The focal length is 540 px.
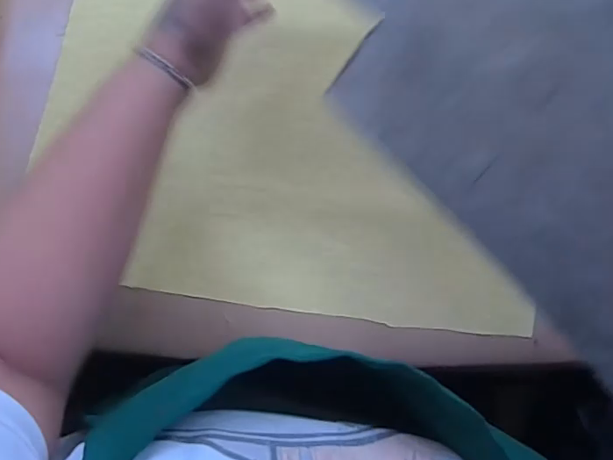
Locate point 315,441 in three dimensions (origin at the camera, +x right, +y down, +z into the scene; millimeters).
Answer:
(5, 80, 195)

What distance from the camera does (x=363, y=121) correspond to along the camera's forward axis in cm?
29.7

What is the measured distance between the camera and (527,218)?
0.266m

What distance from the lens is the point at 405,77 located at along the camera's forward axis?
0.899 ft

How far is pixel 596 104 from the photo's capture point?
0.220 m

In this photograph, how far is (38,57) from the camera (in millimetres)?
371

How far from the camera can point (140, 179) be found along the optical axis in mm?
273

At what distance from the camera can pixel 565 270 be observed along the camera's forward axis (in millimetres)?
262

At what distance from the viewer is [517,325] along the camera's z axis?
0.400 meters

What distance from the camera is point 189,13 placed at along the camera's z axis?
0.829 ft
